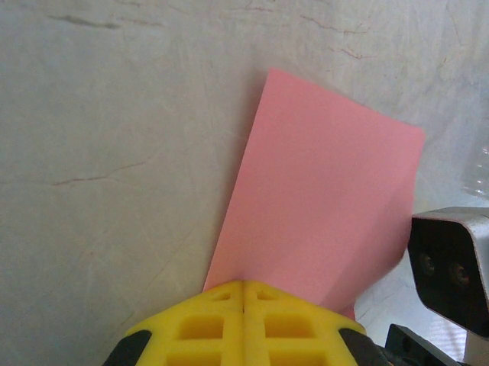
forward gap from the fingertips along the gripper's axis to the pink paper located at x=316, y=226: 1.9 cm
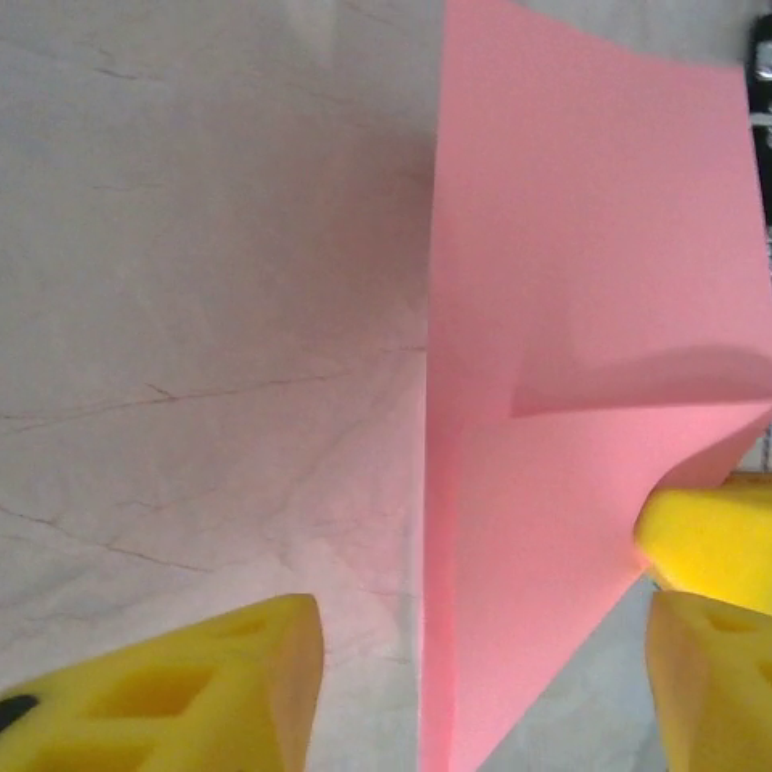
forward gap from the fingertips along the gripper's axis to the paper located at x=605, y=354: 7.5 cm
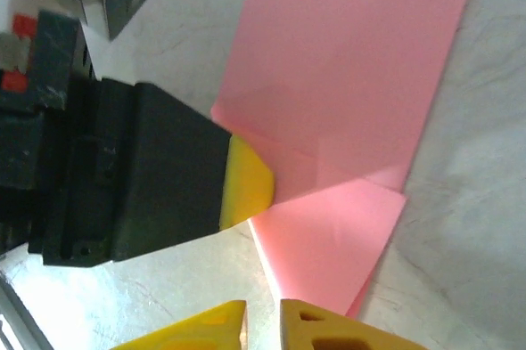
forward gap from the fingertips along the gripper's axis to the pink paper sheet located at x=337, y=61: 8.5 cm
